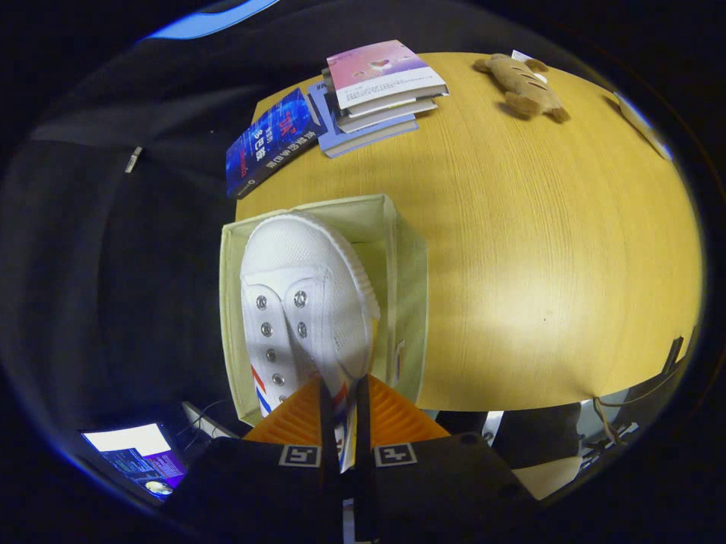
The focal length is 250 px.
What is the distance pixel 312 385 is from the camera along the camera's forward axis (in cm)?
12.2

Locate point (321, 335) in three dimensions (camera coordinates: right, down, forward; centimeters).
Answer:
(-2.2, 3.9, 12.6)

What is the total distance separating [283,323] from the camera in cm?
13.6

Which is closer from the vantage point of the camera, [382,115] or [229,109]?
[382,115]

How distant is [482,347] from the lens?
0.976 ft

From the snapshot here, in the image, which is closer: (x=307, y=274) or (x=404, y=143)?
(x=307, y=274)

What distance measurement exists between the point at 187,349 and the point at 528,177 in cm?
105.7

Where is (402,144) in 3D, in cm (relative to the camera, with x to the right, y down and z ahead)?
(6.7, -23.6, 34.8)

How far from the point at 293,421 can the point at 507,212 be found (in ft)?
1.13

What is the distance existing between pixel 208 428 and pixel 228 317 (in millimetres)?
764

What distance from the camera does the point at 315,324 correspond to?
128mm

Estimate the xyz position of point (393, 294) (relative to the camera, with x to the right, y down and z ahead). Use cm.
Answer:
(2.1, 1.8, 17.1)

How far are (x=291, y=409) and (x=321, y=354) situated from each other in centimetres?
3.9

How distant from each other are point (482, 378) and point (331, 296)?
0.29 metres

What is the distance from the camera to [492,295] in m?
0.30

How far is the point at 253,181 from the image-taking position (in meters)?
0.43

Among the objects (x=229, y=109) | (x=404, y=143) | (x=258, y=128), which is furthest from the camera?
(x=229, y=109)

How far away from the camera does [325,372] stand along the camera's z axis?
0.12 meters

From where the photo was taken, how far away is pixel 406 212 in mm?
348

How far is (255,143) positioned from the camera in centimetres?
41.0

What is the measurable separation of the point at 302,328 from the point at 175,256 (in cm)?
80.6

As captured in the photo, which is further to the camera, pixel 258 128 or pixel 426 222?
pixel 258 128

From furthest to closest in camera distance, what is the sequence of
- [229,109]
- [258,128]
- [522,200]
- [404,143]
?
[229,109] → [258,128] → [404,143] → [522,200]
